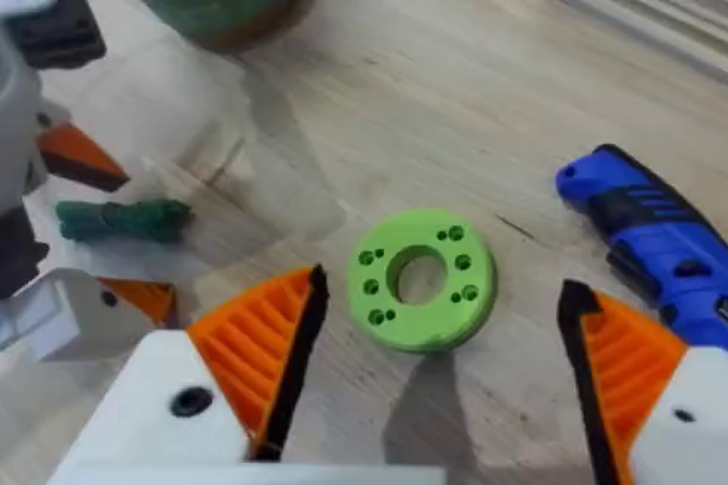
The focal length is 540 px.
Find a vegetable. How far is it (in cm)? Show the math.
Position in the image: (123, 221)
Edge pixels: (60, 221), (190, 221)
Apparent span = 190 - 60 = 130 px
True span ≈ 9.4 cm
Depth = focal length × true span / apparent span = 540 × 9.4 / 130 = 39.0 cm
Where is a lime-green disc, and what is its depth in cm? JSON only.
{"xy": [423, 278], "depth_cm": 33.8}
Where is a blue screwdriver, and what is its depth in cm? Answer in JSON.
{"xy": [722, 318], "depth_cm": 25.5}
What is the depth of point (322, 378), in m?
0.334
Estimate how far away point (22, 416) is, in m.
0.373
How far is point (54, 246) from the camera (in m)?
0.415
